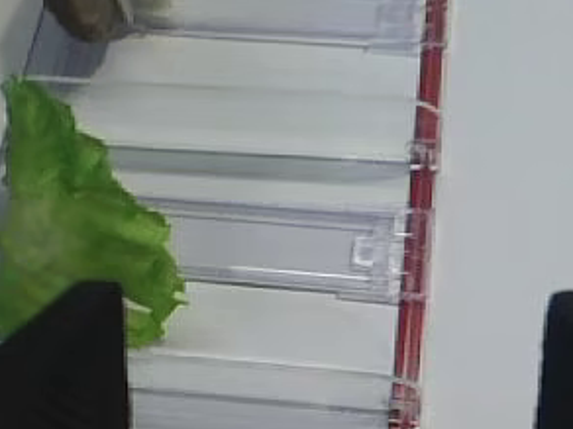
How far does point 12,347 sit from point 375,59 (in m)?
0.349

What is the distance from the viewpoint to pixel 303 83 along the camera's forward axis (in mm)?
431

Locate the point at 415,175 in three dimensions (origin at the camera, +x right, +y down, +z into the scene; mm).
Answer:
(55, -17, 408)

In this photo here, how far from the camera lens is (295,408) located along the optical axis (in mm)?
376

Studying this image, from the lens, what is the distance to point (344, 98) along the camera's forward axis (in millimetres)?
426

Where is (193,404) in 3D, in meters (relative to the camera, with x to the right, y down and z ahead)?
(-0.036, 0.073, 0.381)

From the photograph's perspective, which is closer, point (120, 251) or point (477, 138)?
point (120, 251)

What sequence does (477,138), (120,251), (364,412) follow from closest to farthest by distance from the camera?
(120,251) → (364,412) → (477,138)

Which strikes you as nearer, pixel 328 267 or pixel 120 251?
pixel 120 251

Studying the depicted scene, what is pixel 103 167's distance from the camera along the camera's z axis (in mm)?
319

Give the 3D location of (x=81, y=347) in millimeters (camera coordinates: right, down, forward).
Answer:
(-21, 14, 103)

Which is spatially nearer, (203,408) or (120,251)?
(120,251)

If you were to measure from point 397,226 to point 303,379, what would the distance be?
0.242 ft

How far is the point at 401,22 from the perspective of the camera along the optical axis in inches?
17.28

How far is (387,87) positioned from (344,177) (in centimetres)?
4.9

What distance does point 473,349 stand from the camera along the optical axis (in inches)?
14.88

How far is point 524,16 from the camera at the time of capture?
0.434 m

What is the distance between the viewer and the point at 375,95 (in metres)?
0.425

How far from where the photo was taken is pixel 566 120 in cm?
41.2

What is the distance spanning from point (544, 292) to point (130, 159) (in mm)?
185

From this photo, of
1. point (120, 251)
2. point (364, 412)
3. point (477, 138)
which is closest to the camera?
point (120, 251)

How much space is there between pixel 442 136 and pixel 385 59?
0.046 metres

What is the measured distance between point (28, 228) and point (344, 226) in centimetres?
12.7
